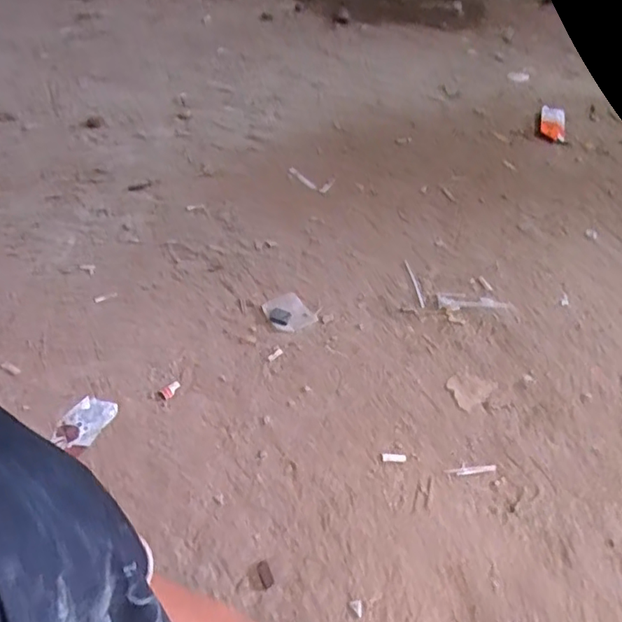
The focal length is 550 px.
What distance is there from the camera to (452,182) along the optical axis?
1057mm

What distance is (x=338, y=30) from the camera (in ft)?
4.862

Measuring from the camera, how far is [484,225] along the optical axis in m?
0.974

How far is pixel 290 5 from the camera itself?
5.008 feet

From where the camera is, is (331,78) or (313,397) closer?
(313,397)

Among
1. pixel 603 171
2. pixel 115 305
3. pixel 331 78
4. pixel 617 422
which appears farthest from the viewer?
pixel 331 78

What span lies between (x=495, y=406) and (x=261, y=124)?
75.3 cm

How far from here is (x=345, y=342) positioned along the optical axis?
0.795 m

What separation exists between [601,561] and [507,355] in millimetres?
279

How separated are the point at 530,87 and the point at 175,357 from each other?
1006 millimetres

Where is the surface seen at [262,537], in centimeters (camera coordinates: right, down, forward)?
(-5.3, 24.9, 61.0)

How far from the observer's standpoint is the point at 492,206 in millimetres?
1007

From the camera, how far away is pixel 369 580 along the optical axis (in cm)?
57.8

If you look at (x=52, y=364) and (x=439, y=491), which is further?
(x=52, y=364)

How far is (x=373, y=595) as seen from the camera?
56.9 centimetres

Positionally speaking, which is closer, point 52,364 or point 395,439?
point 395,439

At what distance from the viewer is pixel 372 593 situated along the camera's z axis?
0.570m

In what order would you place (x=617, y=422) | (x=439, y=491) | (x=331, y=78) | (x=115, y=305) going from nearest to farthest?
(x=439, y=491) → (x=617, y=422) → (x=115, y=305) → (x=331, y=78)

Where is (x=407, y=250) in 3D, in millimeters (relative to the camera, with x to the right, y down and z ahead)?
(160, -99, 917)

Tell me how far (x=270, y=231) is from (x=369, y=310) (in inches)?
9.81

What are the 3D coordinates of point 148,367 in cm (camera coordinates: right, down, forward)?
(-22.3, 7.8, 76.3)

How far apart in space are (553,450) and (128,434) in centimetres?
53.3

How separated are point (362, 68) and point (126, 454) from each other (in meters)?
1.087
